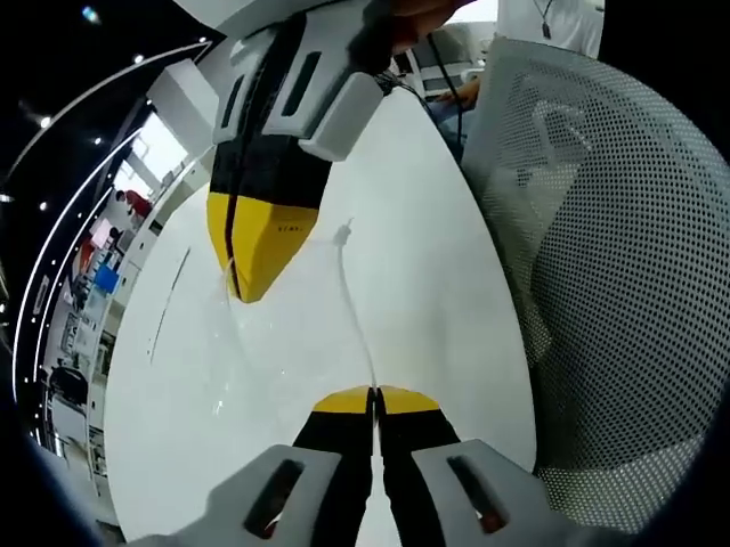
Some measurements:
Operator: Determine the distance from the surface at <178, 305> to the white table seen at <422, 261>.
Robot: approximately 17.6 inches
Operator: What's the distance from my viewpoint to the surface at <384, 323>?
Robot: approximately 7.5 inches
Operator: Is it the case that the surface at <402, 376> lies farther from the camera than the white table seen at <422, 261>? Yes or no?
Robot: no
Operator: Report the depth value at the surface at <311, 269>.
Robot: approximately 10.0 inches
